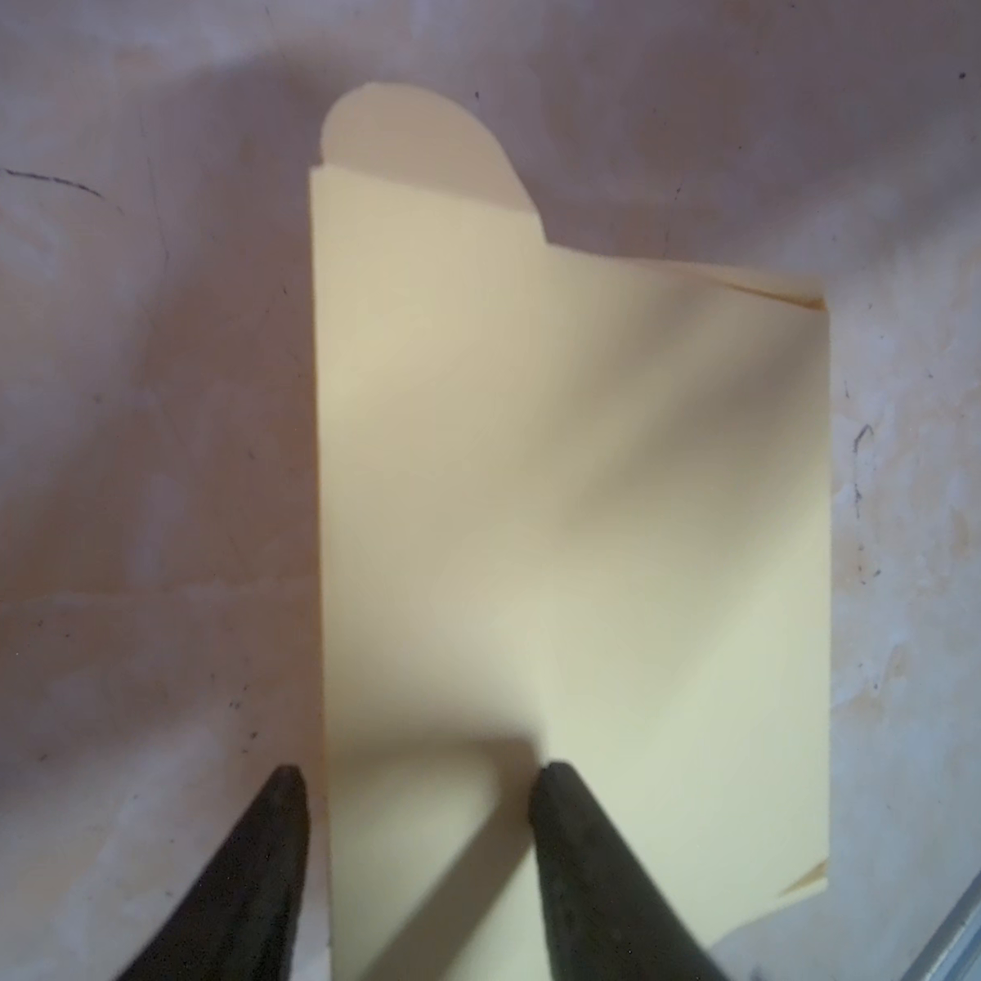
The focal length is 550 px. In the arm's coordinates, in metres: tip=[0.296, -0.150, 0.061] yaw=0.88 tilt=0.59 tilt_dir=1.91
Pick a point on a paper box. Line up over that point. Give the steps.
Paper box: pixel (559, 467)
Spot straight below the gripper: (417, 804)
Error right in the picture ≈ 0.023 m
Error up in the picture ≈ 0.054 m
Picture right, in the arm's axes = (cos(yaw), sin(yaw)) = (cos(0.88), sin(0.88)) = (0.637, 0.771)
Picture up, in the arm's axes = (-sin(yaw), cos(yaw)) = (-0.771, 0.637)
Move = error right × picture right + error up × picture up = 0.023 × (0.637, 0.771) + 0.054 × (-0.771, 0.637) = (-0.027, 0.052) m
New position = tip + move = (0.296, -0.150) + (-0.027, 0.052) = (0.269, -0.098) m
Length of the move = √((-0.027)² + 0.052²) = 0.059 m
Already lined up (within 0.02 m)? 0.059 ≥ 0.02, so no
